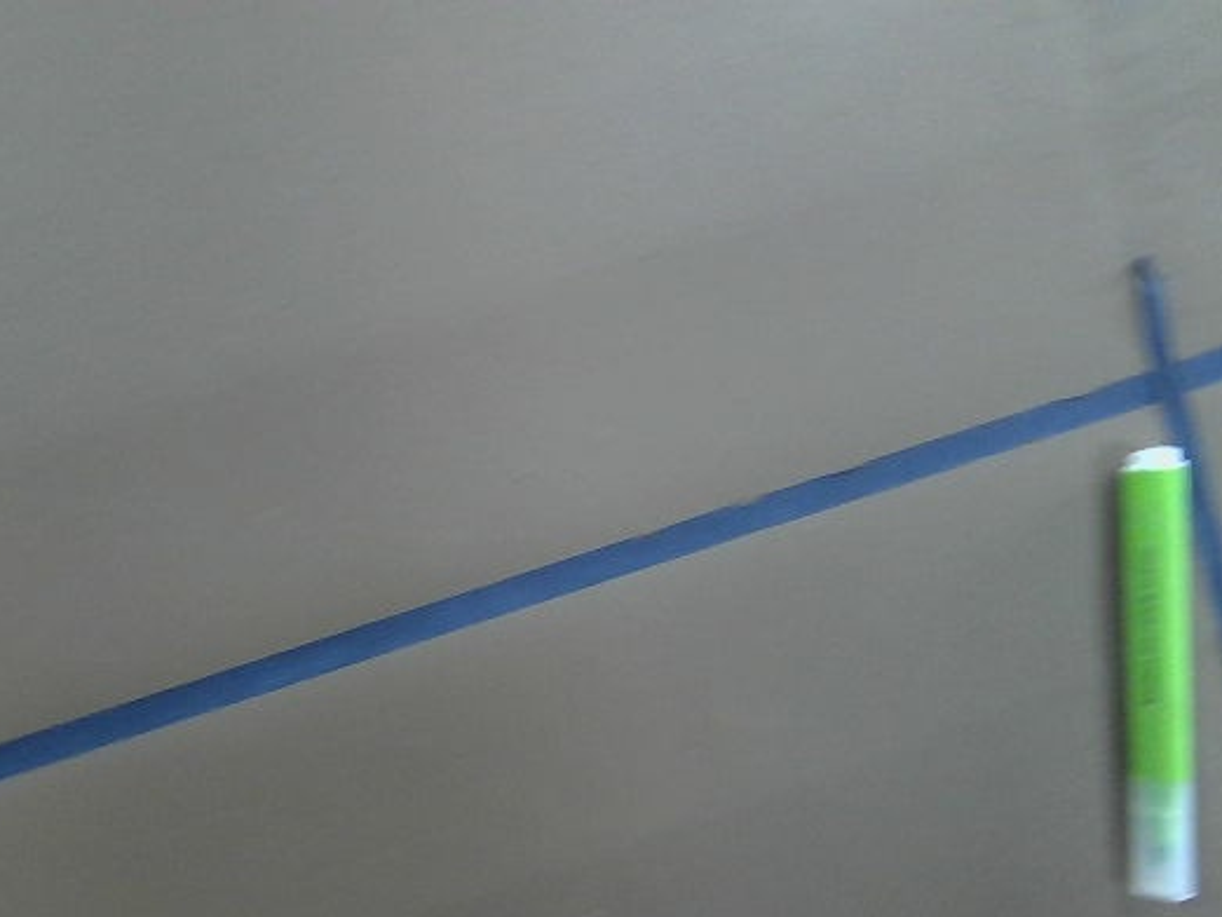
So how far away from us is the green pen located at (x=1157, y=676) in this picture in inches? Round it. Answer in a sentence.
That's 13 inches.
In the real world, how long is the green pen located at (x=1157, y=676) in inches? Round it. Answer in a sentence.
It's 6 inches long.
Does a 2 inches opening suffice to grasp the green pen located at (x=1157, y=676) across its width?
yes
